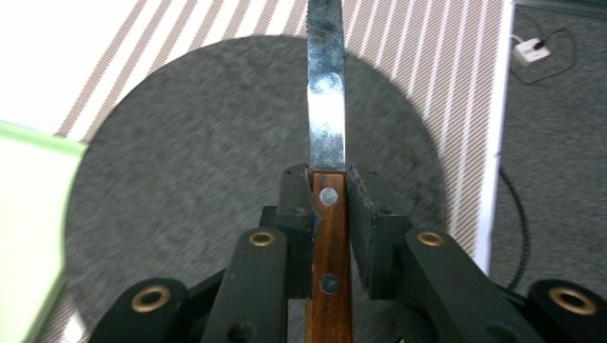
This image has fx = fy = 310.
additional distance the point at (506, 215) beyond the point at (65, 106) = 56.3 cm
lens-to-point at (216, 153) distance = 19.2 cm
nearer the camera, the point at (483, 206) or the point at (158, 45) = the point at (483, 206)
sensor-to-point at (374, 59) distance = 21.7 cm
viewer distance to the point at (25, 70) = 25.0 cm
